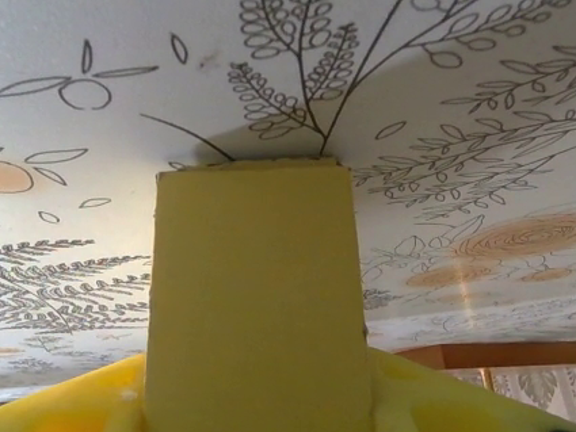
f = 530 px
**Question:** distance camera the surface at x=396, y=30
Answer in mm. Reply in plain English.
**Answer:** I'd estimate 59 mm.

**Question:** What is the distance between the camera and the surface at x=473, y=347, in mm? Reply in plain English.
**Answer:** That's 413 mm.

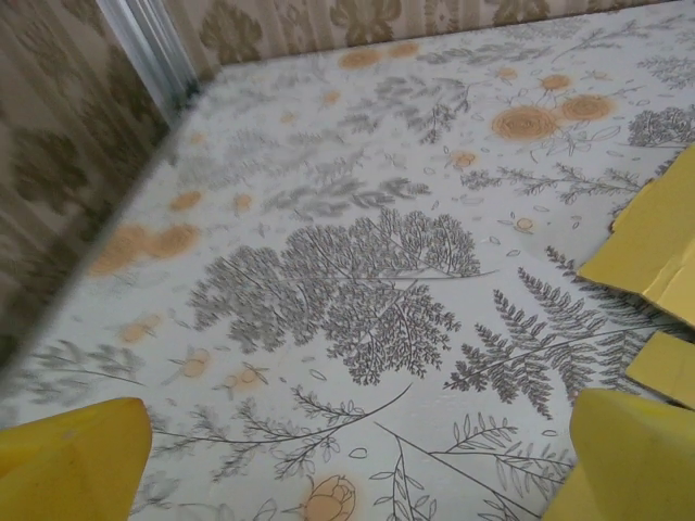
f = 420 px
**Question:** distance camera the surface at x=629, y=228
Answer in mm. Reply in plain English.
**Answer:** I'd estimate 202 mm.

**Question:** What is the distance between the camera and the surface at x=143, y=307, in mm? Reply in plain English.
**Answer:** That's 238 mm.

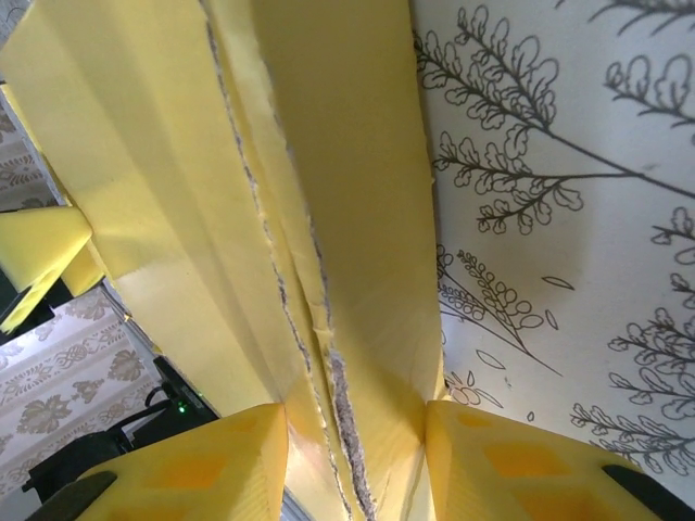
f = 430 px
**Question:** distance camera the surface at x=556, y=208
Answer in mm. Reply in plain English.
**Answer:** I'd estimate 62 mm.

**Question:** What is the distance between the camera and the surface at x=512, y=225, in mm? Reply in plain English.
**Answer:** That's 69 mm.

